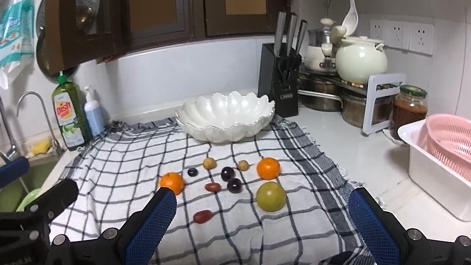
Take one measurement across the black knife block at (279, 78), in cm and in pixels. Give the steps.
Real span ≈ 19.7 cm
Edges: (277, 114), (281, 49)
Span in the image = √((281 − 277)² + (114 − 49)²) = 65 px
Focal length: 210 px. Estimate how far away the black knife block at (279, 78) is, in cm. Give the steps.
Distance = focal length × real span / span in the image = 210 × 19.7 / 65 = 63.6 cm
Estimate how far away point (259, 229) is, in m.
0.285
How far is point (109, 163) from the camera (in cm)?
44.0
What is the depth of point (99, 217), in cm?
27.8
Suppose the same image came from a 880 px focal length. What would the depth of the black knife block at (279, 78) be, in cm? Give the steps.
Distance = focal length × real span / span in the image = 880 × 19.7 / 65 = 266.7 cm
